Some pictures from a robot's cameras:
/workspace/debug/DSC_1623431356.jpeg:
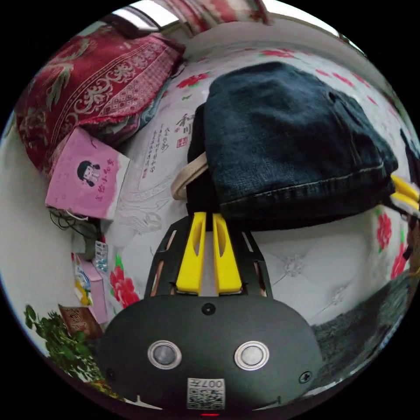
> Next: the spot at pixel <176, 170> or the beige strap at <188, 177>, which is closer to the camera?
the beige strap at <188, 177>
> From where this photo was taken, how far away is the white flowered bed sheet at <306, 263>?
12.5 cm
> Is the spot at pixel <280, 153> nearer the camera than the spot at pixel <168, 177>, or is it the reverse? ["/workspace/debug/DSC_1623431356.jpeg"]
the spot at pixel <280, 153>
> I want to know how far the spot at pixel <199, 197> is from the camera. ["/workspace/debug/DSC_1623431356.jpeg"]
14.5 cm
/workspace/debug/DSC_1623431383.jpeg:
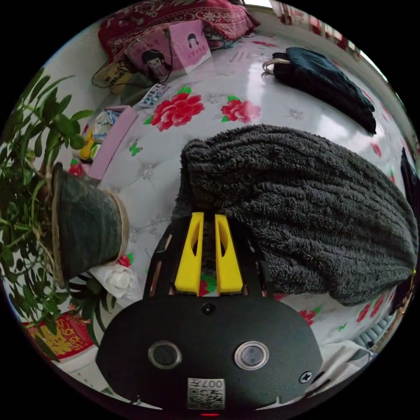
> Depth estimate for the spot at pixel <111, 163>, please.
24.1 cm
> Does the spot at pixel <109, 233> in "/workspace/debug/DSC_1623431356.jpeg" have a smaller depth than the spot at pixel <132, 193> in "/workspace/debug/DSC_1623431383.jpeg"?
no
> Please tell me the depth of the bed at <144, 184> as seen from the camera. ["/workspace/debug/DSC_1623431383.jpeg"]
21.1 cm
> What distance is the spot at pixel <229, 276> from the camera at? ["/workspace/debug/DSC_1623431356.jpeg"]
6.6 cm
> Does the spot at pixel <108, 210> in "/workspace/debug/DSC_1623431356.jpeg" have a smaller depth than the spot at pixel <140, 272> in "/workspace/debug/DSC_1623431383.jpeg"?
no
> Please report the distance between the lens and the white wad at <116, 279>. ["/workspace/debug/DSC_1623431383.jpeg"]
17.9 cm
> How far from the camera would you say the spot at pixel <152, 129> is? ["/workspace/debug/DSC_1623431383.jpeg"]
21.7 cm
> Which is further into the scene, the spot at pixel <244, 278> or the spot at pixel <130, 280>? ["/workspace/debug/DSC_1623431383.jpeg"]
the spot at pixel <130, 280>
